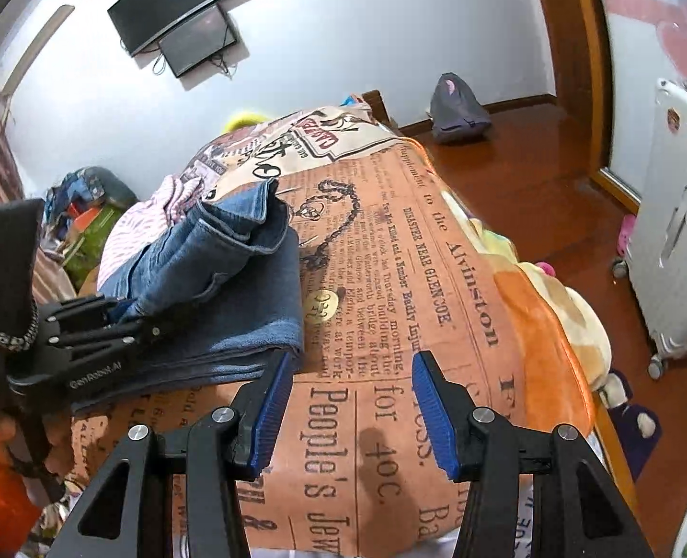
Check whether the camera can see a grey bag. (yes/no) Yes
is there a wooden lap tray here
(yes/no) No
